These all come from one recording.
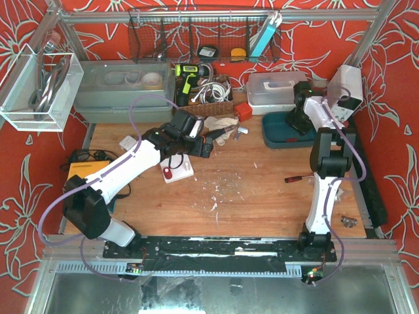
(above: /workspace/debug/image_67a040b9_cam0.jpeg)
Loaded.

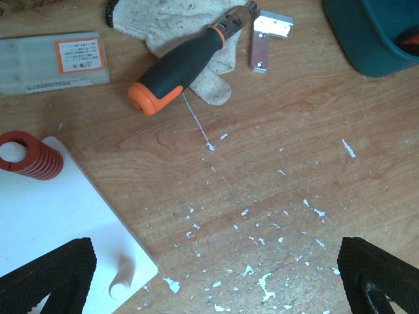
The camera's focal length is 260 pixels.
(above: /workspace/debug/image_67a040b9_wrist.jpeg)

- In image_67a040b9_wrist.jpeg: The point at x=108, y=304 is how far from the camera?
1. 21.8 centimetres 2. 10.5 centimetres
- 1
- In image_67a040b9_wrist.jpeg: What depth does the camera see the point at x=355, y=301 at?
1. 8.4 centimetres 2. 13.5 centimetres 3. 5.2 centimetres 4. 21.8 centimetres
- 1
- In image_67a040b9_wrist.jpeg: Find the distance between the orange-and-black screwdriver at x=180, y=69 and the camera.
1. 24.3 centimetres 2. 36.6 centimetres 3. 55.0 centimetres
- 1
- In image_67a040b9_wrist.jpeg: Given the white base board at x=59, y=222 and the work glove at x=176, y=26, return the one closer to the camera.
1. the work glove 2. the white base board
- 2
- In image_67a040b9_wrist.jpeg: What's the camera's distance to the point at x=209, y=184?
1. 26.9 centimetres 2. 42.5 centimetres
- 1
